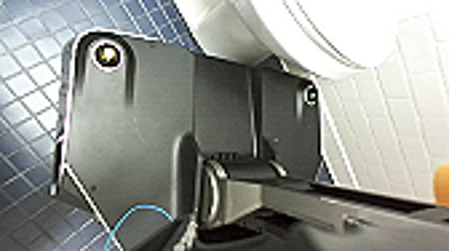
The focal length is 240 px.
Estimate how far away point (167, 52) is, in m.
0.490
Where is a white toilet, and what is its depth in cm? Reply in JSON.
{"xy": [330, 36], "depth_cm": 45.2}
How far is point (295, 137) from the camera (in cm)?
64.6
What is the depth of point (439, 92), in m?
0.663
